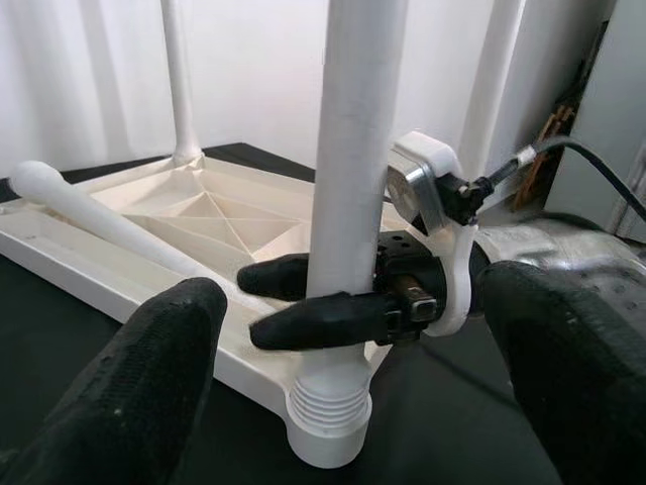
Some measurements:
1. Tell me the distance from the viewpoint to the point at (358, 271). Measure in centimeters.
That's 20.7 centimeters.
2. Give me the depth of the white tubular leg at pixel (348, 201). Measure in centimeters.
Approximately 19.1 centimeters.
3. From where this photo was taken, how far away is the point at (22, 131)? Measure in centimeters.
Around 62.8 centimeters.
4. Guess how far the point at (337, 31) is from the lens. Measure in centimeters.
It's 16.5 centimeters away.
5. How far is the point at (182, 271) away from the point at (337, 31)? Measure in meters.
It comes to 0.277 meters.
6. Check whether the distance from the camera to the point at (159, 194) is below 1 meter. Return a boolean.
True
